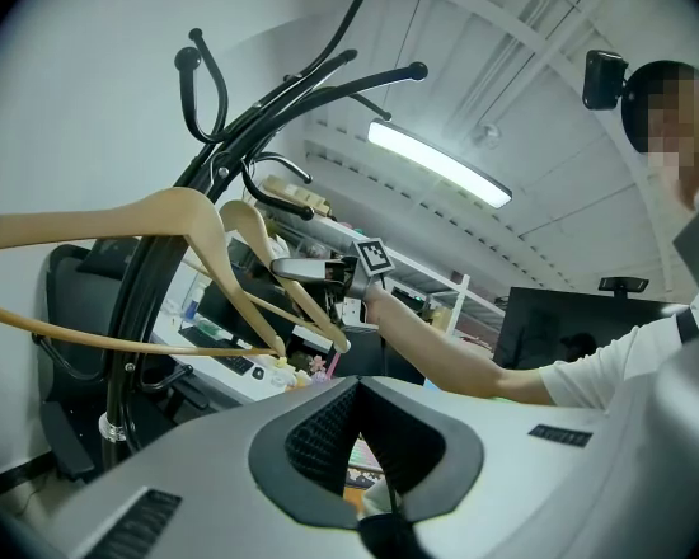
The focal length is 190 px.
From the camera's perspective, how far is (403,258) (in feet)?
4.956

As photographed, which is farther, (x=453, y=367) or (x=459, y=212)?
(x=459, y=212)

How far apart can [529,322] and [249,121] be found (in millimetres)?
1125

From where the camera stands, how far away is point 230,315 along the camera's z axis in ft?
3.497

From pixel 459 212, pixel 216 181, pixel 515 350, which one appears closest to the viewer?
pixel 216 181

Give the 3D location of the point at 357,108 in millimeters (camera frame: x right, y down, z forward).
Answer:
(56, -1567, 1401)

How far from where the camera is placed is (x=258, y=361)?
1060 mm

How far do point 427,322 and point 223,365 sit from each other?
5.073ft

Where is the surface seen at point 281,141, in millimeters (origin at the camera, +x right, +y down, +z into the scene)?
(-626, -1240, 1464)

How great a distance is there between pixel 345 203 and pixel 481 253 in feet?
6.509

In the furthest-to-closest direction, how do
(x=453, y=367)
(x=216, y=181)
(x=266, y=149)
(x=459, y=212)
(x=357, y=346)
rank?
(x=459, y=212) > (x=266, y=149) > (x=357, y=346) > (x=453, y=367) > (x=216, y=181)

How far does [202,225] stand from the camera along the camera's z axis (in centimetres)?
16.6

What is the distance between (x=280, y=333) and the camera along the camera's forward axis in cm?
108.9

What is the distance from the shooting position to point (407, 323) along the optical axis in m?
0.304

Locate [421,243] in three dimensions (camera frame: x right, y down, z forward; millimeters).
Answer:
(950, -484, 2408)

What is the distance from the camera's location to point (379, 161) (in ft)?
5.872

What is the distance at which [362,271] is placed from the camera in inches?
11.14

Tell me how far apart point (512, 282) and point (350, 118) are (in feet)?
10.063

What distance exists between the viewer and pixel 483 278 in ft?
7.992

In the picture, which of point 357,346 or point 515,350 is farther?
point 357,346

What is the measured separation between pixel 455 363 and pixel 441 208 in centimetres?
236.4

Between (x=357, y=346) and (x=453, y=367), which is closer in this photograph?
(x=453, y=367)

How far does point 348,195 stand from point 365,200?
8.20 inches
